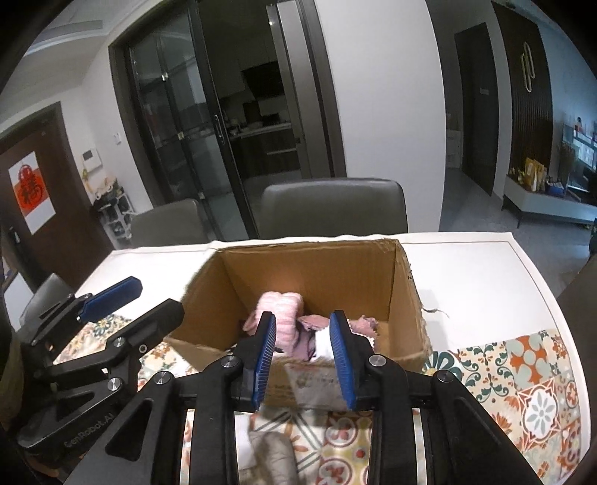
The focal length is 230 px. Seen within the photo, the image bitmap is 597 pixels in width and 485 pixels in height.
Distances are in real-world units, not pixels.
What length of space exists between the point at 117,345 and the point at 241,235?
181.2 cm

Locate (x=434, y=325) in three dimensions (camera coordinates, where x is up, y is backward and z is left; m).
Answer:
(-0.103, -0.293, -0.199)

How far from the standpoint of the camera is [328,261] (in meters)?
0.265

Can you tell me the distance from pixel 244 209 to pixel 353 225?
4.014 feet

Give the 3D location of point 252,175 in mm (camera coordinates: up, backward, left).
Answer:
(1234, -3275, 745)

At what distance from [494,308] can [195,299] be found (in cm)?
44.7

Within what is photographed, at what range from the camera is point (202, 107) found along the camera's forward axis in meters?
1.158

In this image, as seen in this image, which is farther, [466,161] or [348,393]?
[466,161]

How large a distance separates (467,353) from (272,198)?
0.532 meters

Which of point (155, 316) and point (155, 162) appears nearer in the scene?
point (155, 316)

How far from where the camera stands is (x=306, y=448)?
7.78 inches

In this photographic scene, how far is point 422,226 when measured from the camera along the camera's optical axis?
1.300 m

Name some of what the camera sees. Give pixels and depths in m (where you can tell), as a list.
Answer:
- pink towel (279, 306): 0.270 m
- box (405, 299)
- white cloth (322, 341): 0.259 m

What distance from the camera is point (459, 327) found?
0.909 feet

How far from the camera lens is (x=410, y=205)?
1.234 metres

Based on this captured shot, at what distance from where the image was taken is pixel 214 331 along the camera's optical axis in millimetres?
267

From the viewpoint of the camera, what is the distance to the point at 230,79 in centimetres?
251.9

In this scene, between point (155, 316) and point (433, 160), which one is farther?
point (433, 160)
